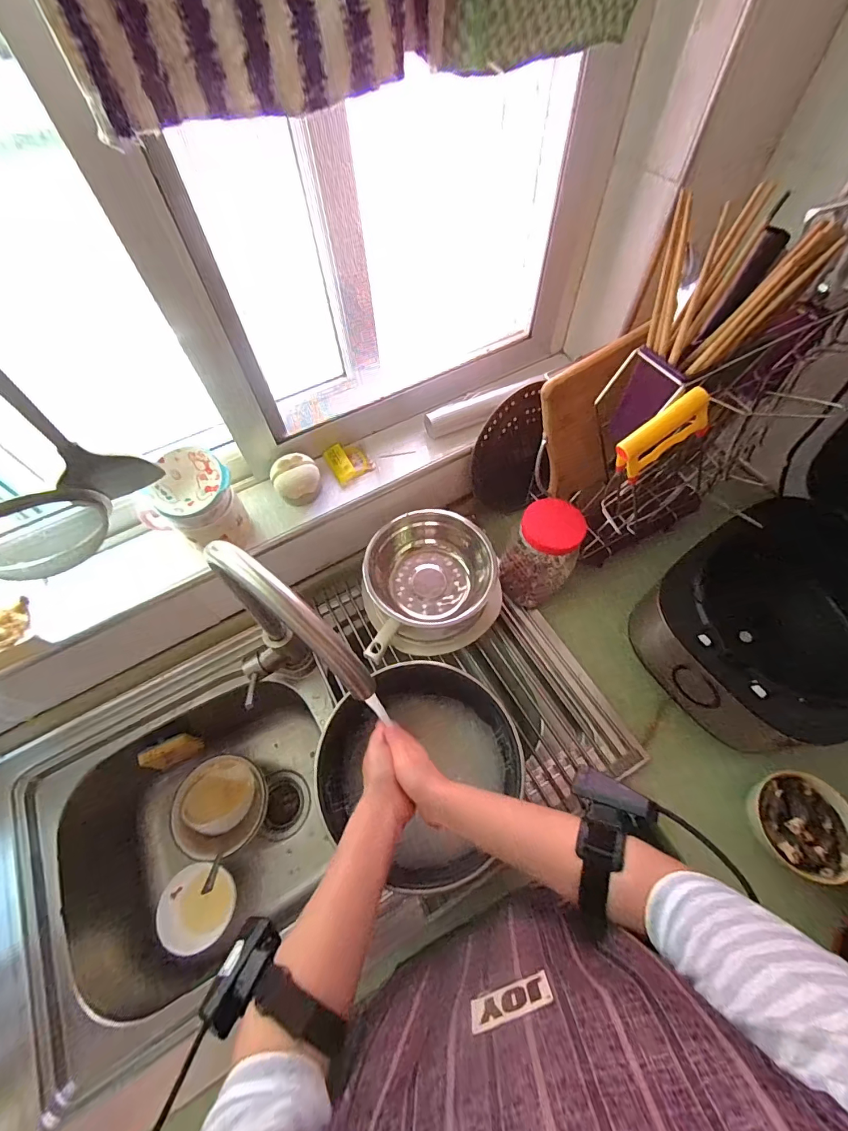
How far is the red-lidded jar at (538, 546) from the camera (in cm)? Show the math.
Edges: (568, 502), (517, 605)
Actual size ≈ 17.9 cm
Size in pixels = sqrt((568 - 517)^2 + (605 - 502)^2) = 115 px
Focal length ≈ 430 px
Distance = focal length * actual size / size in pixels = 430 * 17.9 / 115 = 66.9 cm
